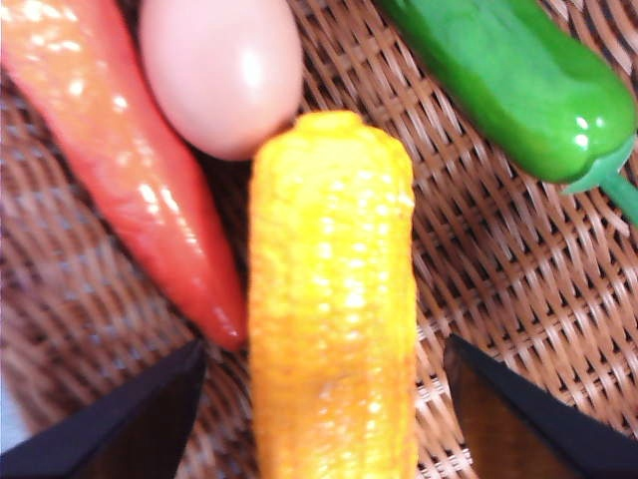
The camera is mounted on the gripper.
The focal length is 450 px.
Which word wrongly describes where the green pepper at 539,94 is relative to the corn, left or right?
left

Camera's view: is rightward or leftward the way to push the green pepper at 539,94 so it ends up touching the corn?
leftward

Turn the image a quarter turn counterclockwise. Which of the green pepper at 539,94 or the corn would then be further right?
the corn

